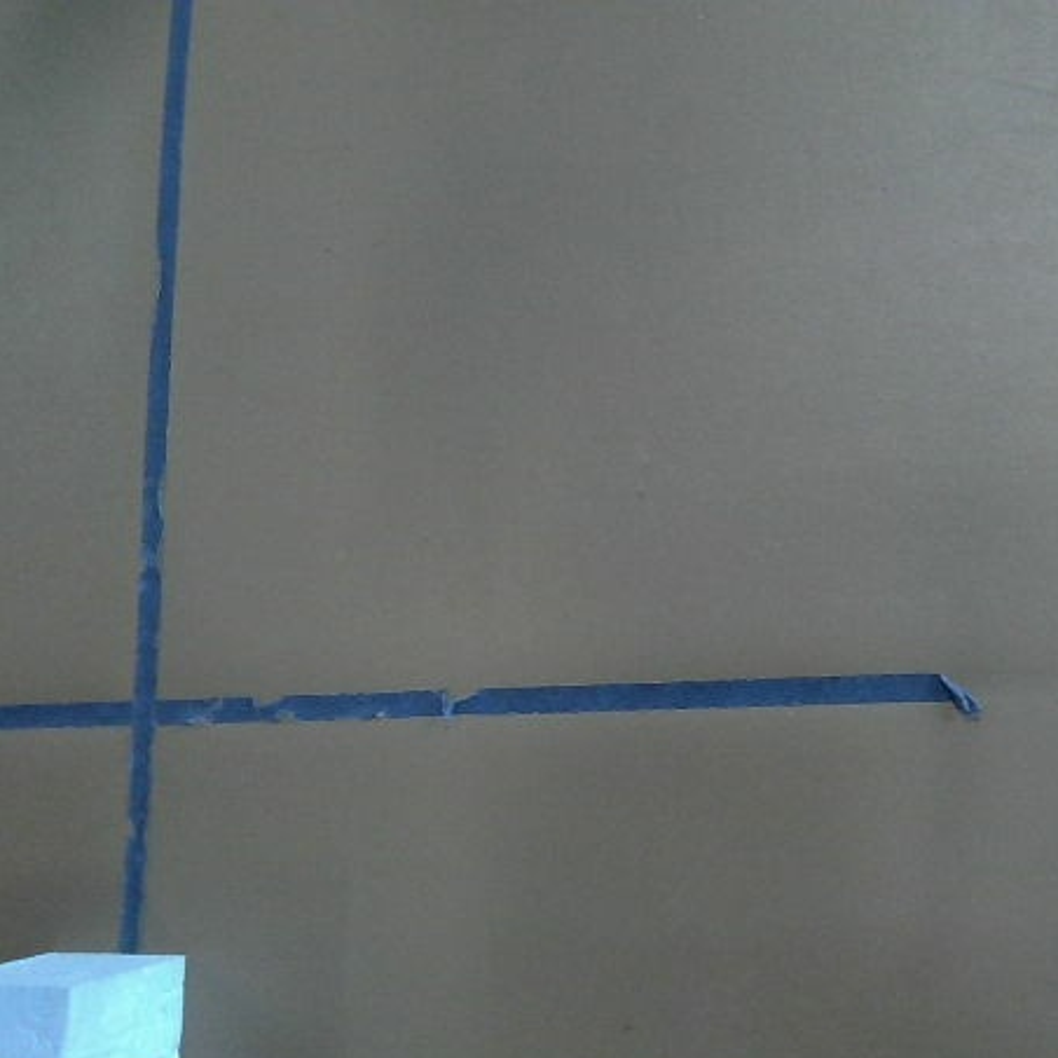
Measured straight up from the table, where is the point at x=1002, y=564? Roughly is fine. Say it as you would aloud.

zero millimetres

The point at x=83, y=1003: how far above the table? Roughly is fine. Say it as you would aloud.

fifty-two millimetres

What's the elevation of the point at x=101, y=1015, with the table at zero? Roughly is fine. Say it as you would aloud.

forty-three millimetres

